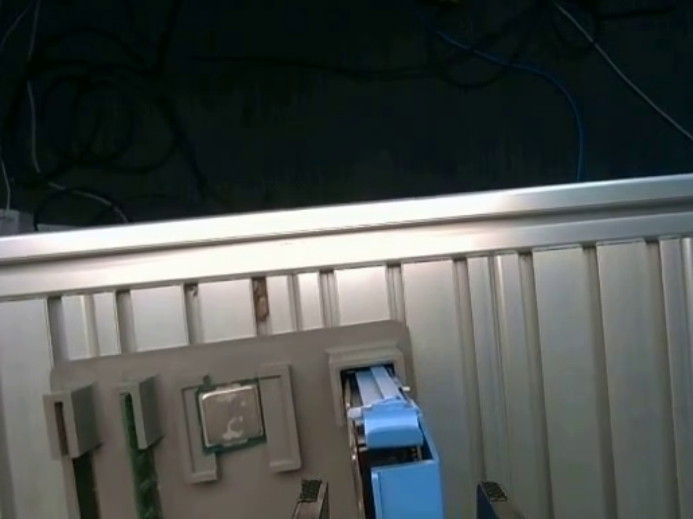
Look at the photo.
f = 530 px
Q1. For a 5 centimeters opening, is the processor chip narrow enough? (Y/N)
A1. Y

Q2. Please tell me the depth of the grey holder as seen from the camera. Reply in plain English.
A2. Around 30.8 centimeters.

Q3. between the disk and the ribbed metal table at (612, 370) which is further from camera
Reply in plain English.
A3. The ribbed metal table.

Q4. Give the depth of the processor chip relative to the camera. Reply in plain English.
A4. Roughly 29.8 centimeters from the viewpoint.

